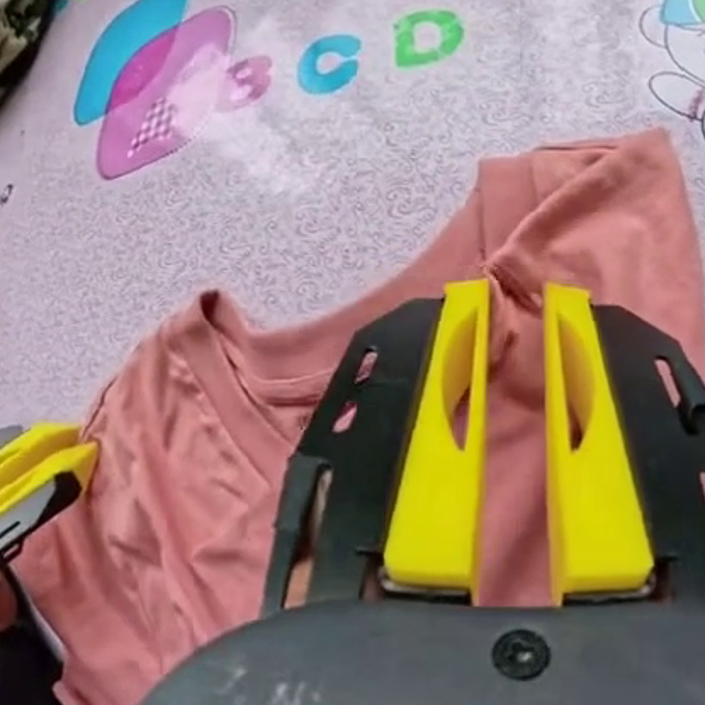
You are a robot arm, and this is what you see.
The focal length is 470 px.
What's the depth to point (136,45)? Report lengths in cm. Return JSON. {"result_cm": 36.4}
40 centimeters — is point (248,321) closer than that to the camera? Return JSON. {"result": true}
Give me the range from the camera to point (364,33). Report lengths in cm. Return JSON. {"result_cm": 25.1}
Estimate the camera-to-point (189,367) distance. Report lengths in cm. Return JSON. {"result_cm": 26.8}
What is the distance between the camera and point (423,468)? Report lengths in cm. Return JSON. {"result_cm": 7.5}
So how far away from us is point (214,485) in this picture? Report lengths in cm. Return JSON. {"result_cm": 26.2}
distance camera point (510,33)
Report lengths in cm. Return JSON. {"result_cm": 20.9}
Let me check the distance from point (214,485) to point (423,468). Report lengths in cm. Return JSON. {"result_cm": 21.3}
